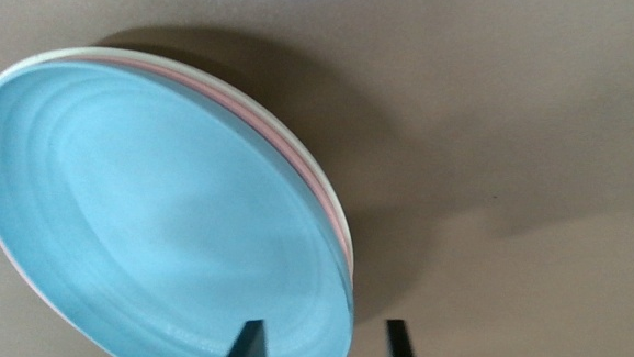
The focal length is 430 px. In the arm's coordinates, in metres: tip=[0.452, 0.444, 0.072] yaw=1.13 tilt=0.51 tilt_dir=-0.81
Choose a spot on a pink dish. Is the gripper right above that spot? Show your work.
Pink dish: at (310, 173)
Spot straight below the gripper: (355, 231)
Gap right in the image ≈ -0.009 m
Gap up in the image ≈ 0.057 m
Image right, in the arm's axes = (cos(yaw), sin(yaw)) = (cos(1.13), sin(1.13)) = (0.427, 0.904)
Image up, in the arm's axes = (-sin(yaw), cos(yaw)) = (-0.904, 0.427)
Move = gap right × image right + gap up × image up = -0.009 × (0.427, 0.904) + 0.057 × (-0.904, 0.427) = (-0.055, 0.016) m
New position = tip + move = (0.452, 0.444) + (-0.055, 0.016) = (0.397, 0.460) m
Length of the move = √((-0.055)² + 0.016²) = 0.057 m
Lined up (within 0.02 m)? 0.057 ≥ 0.02, so no
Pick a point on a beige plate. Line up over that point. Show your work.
Beige plate: at (346, 237)
Spot straight below the gripper: (355, 231)
Gap right in the image ≈ 0.002 m
Gap up in the image ≈ 0.028 m
Image right, in the arm's axes = (cos(yaw), sin(yaw)) = (cos(1.13), sin(1.13)) = (0.427, 0.904)
Image up, in the arm's axes = (-sin(yaw), cos(yaw)) = (-0.904, 0.427)
Move = gap right × image right + gap up × image up = 0.002 × (0.427, 0.904) + 0.028 × (-0.904, 0.427) = (-0.024, 0.014) m
New position = tip + move = (0.452, 0.444) + (-0.024, 0.014) = (0.428, 0.458) m
Length of the move = √((-0.024)² + 0.014²) = 0.028 m
Lined up to begin with (within 0.02 m)? 0.028 ≥ 0.02, so no
